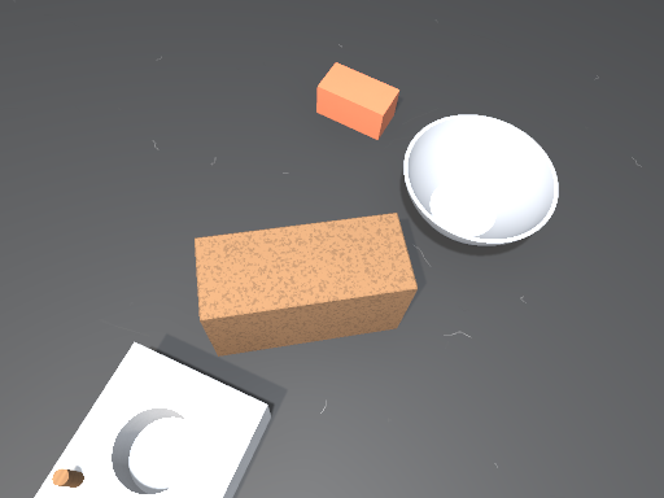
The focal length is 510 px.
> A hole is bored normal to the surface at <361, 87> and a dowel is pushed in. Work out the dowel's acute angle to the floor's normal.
Around 0°.
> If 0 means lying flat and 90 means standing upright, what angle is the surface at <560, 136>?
Around 0°.
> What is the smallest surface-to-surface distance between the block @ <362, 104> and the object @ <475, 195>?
Around 1.5in.
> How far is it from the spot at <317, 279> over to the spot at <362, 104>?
Around 6.5in.
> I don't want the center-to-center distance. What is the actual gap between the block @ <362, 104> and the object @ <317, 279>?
Around 4.1in.
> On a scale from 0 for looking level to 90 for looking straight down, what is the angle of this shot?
Around 63°.
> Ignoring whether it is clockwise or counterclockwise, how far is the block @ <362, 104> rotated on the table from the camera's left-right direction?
Around 28°.
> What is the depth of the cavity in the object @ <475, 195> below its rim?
Around 1.6in.
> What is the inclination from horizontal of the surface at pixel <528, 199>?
Around 59°.
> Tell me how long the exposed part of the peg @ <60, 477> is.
Around 0.7in.
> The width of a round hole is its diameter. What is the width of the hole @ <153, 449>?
Around 1.6in.
